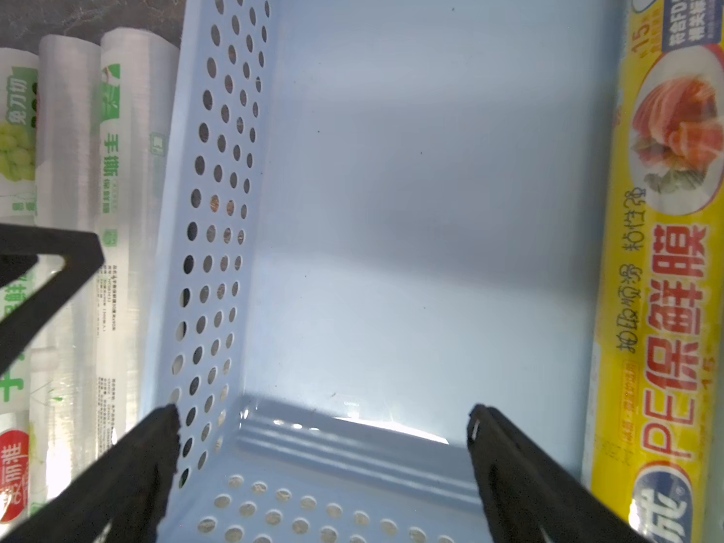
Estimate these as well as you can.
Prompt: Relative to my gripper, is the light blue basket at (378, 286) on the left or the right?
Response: right

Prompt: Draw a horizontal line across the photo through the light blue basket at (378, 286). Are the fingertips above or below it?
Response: below

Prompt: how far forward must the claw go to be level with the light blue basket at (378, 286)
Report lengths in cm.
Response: 10.5

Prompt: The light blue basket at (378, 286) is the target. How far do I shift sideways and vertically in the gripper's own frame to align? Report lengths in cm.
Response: right 3.5, down 2.2

